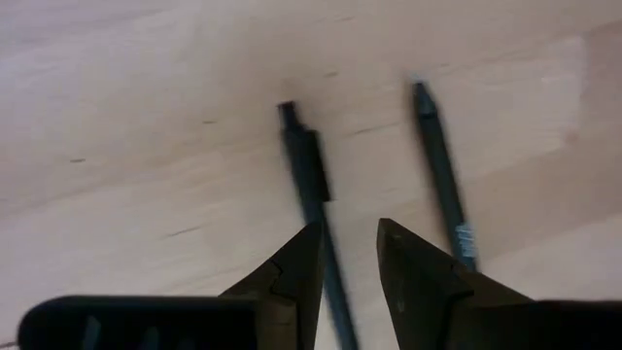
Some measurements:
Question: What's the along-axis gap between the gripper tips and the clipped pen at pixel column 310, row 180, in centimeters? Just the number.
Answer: 1.9

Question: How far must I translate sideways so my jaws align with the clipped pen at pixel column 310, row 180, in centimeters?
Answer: left: 1.1

